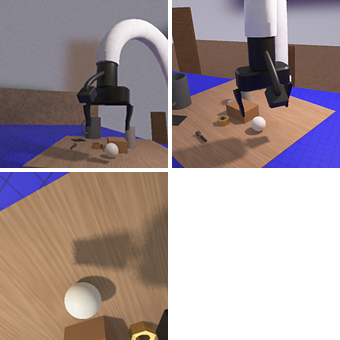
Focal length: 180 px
For this image, determine the depth of the nut at pixel (x=141, y=330).
1. 219 mm 2. 100 mm
=> 1. 219 mm
Which of the ball at pixel (x=82, y=300) or the spot at pixel (x=123, y=281) is the shorter distance from the camera?
1. the spot at pixel (x=123, y=281) 2. the ball at pixel (x=82, y=300)
=> 2. the ball at pixel (x=82, y=300)
For this image, is the spot at pixel (x=55, y=194) less than 90 mm away from the camera?
1. No 2. Yes
=> 1. No
Which is closer to where the photo was taken from, the spot at pixel (x=5, y=338) or the spot at pixel (x=142, y=210)?
1. the spot at pixel (x=5, y=338) 2. the spot at pixel (x=142, y=210)
=> 2. the spot at pixel (x=142, y=210)
what is distance between the nut at pixel (x=141, y=330) and the ball at pixel (x=82, y=300)
1. 304 mm 2. 67 mm 3. 184 mm 4. 111 mm
=> 4. 111 mm
Need depth of the spot at pixel (x=95, y=180) from the camera.
1. 258 mm 2. 149 mm
=> 2. 149 mm
Can you tell me which is farther away, the spot at pixel (x=130, y=279) or the spot at pixel (x=101, y=177)?
1. the spot at pixel (x=101, y=177) 2. the spot at pixel (x=130, y=279)
=> 2. the spot at pixel (x=130, y=279)
From the spot at pixel (x=142, y=210), how far is the spot at pixel (x=95, y=180)?
1. 32 mm 2. 68 mm 3. 46 mm 4. 22 mm
=> 3. 46 mm
